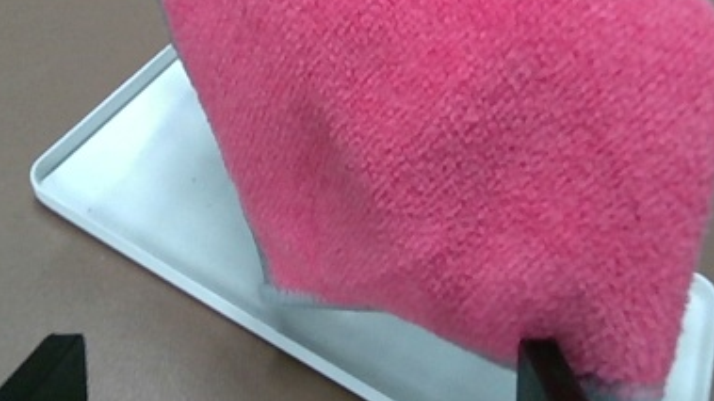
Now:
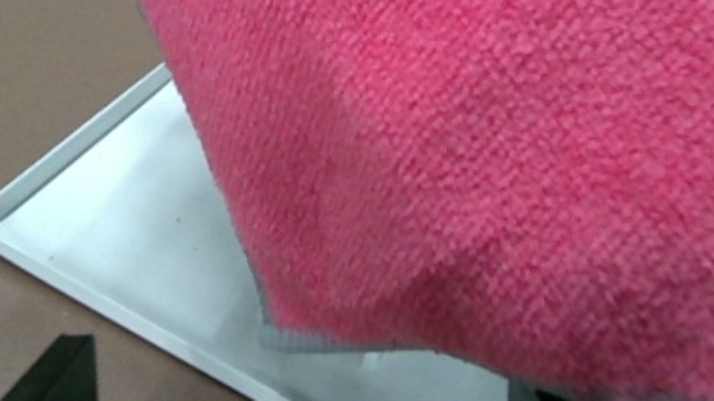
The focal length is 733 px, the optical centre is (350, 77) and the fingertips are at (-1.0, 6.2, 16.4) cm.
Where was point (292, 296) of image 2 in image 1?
[289, 266]
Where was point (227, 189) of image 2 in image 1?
[240, 185]
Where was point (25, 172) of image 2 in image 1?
[66, 135]
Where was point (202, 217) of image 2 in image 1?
[215, 178]
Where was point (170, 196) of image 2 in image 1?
[187, 158]
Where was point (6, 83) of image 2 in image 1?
[42, 48]
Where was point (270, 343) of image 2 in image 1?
[270, 299]
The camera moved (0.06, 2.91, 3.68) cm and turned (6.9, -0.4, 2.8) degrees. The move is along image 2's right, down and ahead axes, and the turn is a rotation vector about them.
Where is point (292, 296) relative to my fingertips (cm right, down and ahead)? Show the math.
Same point in image 1: (289, 266)
Lens distortion: small
With the camera's turn undone = (289, 266) rotated by (-6.9, 0.4, -2.8) degrees = (304, 366)
Parallax in y = 366 − 296 = 70 px
Pixels from centre = 366 − 77 = 289 px
Depth = (focal length × move down − pixels from centre × move ahead) / parallax = (733 × 2.91 − 289 × 3.68) / 70 = (2133.03 − 1063.52) / 70 = 1069.51 / 70 = 15.3 cm
Right of the camera = (x − centre x) × depth / focal length = (292 − 350) × 15.3 / 733 = -1.2 cm
Down from the camera = (y − centre y) × depth / focal length = (296 − 77) × 15.3 / 733 = 4.6 cm
From the fingertips = (right, down, depth) − fingertips = (-1.2, 4.6, 15.3) − (-1.0, 6.2, 16.4) = (-0.2, -1.6, -1.1) cm
Between the fingers? maybe
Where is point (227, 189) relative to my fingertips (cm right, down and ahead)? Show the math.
Same point in image 1: (240, 185)
Lens distortion: small
With the camera's turn undone = (240, 185) rotated by (-6.9, 0.4, -2.8) degrees = (250, 282)
Parallax in y = 282 − 189 = 93 px
Pixels from centre = 282 − 77 = 205 px
Depth = (focal length × move down − pixels from centre × move ahead) / parallax = (733 × 2.91 − 205 × 3.68) / 93 = (2133.03 − 754.4) / 93 = 1378.63 / 93 = 14.8 cm
Right of the camera = (x − centre x) × depth / focal length = (227 − 350) × 14.8 / 733 = -2.5 cm
Down from the camera = (y − centre y) × depth / focal length = (189 − 77) × 14.8 / 733 = 2.3 cm
From the fingertips = (right, down, depth) − fingertips = (-2.5, 2.3, 14.8) − (-1.0, 6.2, 16.4) = (-1.5, -3.9, -1.6) cm
Between the fingers? no
